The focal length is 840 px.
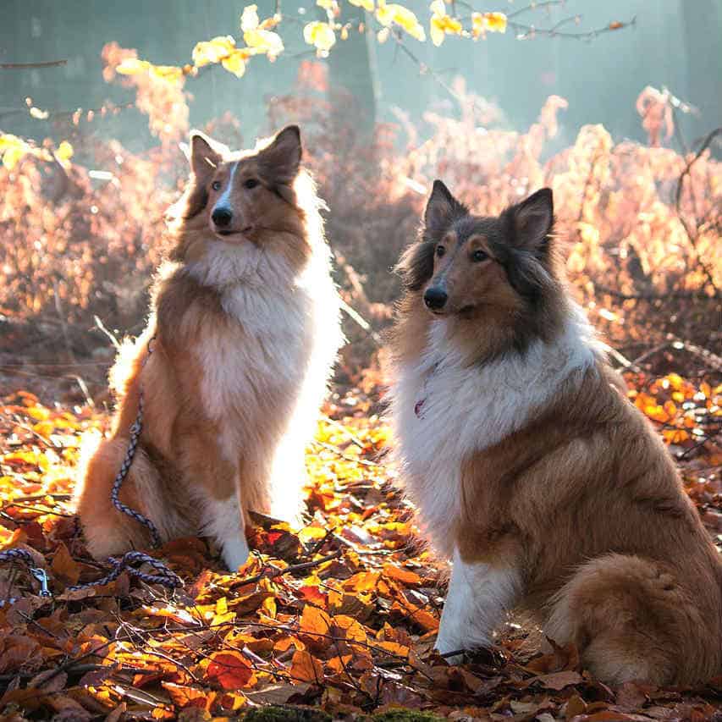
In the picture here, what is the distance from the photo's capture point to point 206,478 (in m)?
5.04

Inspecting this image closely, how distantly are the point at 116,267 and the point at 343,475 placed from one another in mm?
6481

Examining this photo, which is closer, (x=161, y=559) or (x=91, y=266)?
(x=161, y=559)

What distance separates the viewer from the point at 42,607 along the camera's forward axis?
3.77 metres

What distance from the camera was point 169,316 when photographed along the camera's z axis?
5023 mm

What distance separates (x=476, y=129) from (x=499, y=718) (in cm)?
1905

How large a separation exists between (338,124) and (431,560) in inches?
452

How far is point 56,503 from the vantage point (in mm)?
5414

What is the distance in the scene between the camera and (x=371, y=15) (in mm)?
17672

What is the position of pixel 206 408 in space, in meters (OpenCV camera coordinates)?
(-0.91, 0.28, 4.97)

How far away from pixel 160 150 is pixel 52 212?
3.42 m

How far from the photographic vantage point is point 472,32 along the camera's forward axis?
5.83 metres

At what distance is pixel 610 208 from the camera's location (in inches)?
459

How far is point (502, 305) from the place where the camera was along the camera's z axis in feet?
12.5

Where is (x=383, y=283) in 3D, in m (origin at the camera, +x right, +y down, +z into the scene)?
(0.33, -1.11, 12.09)

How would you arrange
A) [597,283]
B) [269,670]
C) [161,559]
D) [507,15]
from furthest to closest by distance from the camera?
[597,283], [507,15], [161,559], [269,670]

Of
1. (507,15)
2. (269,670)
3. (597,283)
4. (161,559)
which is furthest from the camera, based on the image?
(597,283)

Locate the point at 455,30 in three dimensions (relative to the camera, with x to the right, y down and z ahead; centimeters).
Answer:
(62, -215, 549)

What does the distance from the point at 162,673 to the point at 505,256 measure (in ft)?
7.44

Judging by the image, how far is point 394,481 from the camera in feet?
14.4

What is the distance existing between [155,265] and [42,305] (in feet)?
5.05

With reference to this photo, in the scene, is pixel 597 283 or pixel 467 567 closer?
pixel 467 567

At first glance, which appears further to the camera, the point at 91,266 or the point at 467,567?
the point at 91,266
